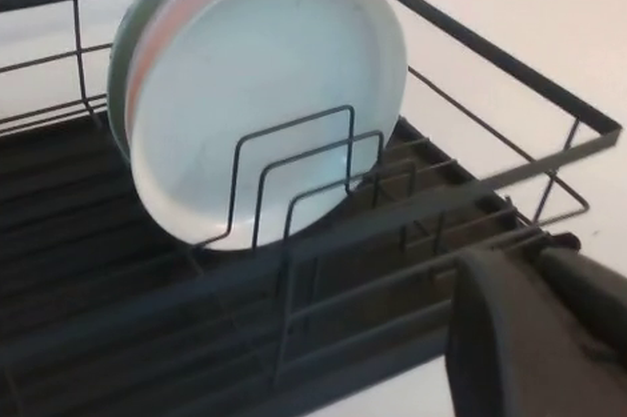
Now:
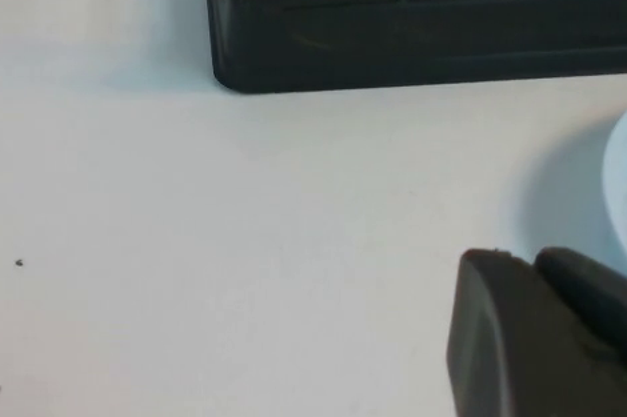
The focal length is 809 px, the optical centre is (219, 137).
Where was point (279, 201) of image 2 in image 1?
out of view
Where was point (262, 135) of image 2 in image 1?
out of view
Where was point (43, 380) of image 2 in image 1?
out of view
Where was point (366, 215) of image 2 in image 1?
out of view
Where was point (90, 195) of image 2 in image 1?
out of view
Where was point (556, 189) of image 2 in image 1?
out of view
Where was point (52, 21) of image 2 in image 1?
out of view
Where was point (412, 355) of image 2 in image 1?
out of view
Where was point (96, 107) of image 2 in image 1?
out of view
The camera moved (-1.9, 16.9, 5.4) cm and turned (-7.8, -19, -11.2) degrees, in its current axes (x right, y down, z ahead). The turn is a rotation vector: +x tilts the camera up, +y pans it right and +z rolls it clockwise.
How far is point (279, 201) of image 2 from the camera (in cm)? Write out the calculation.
Same point in image 1: out of view, so can't triangulate
Depth by eye ≈ 34.2 cm
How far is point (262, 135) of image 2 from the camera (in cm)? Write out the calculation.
Same point in image 1: out of view, so can't triangulate
Depth by eye ≈ 37.5 cm
